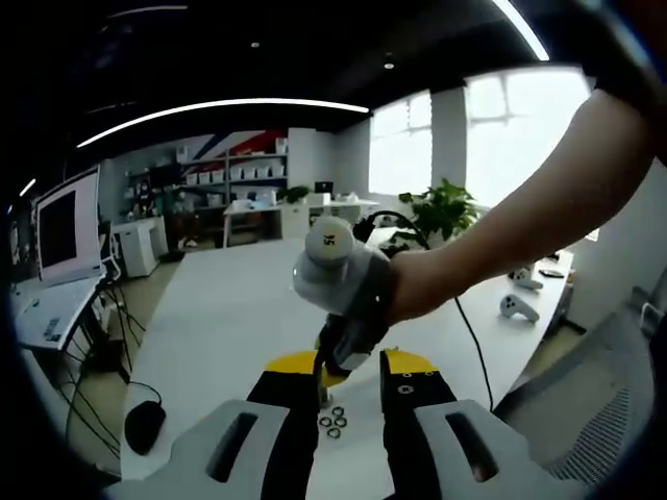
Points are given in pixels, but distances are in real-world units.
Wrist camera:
- the spot at pixel column 398, row 136 to the spot at pixel column 463, row 121 dist: 4.7 ft
- the spot at pixel column 228, row 359 z-depth: 1.2 ft
- measured depth of the spot at pixel column 463, row 121: 7.3 ft
- the spot at pixel column 224, row 165 range from camera: 14.3 ft
- estimated depth of the spot at pixel column 437, row 317: 1.7 ft
- distance camera to the spot at pixel column 398, row 136: 11.3 ft
- true distance the spot at pixel column 224, row 165 to the spot at pixel column 437, row 317: 18.0 ft
- the spot at pixel column 420, row 288 camera distance: 0.6 ft
